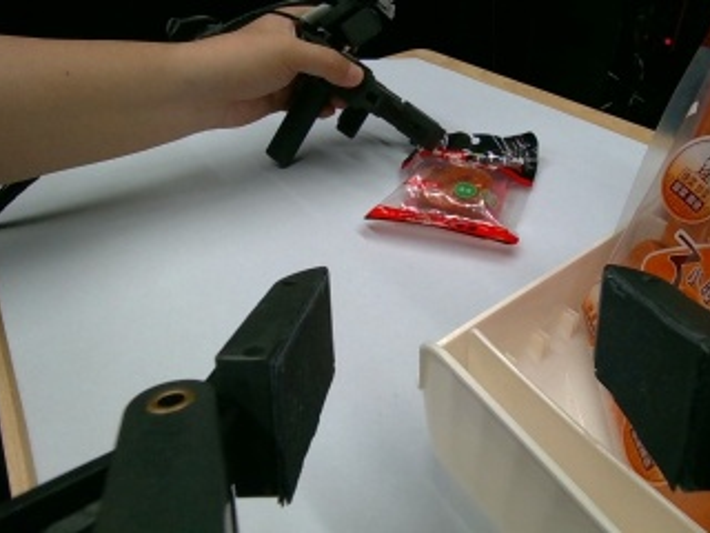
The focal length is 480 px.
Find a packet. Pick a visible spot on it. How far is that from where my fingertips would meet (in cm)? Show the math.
Where the fingertips would meet: pixel (463, 294), depth ≈ 11.2 cm
Packet: pixel (462, 189), depth ≈ 36.2 cm
Forward = object depth - fingertip depth = 36.2 - 11.2 = 25.0 cm
Right of the fingertips ≈ 1.9 cm
Down from the fingertips ≈ -6.4 cm
Distance = √(forward² + right² + down²) = √(25.0² + 1.9² + (-6.4)²) = 25.9 cm
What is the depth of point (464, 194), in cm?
35.7
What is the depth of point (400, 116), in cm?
39.9
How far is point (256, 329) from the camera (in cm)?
7.5
